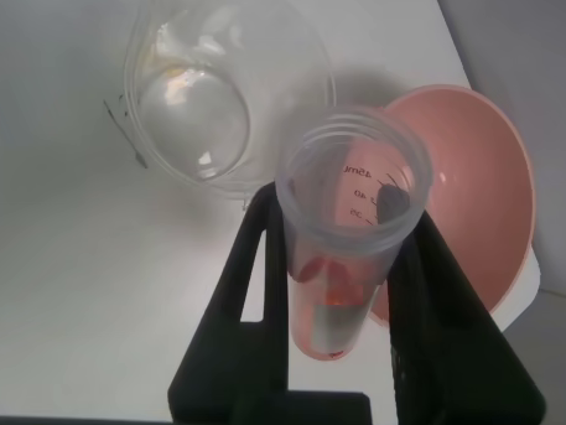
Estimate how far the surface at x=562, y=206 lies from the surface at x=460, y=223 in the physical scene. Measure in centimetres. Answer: The actual distance between the surface at x=460, y=223 and the surface at x=562, y=206 is close to 10.4 cm.
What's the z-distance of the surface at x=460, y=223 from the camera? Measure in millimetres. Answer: The range from the camera to the surface at x=460, y=223 is 288 mm.
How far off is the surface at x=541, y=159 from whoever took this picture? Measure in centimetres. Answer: The range from the camera to the surface at x=541, y=159 is 30.8 cm.
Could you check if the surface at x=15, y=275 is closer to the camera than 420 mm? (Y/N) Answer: Y.
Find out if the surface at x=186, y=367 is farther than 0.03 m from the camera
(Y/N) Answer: Y.
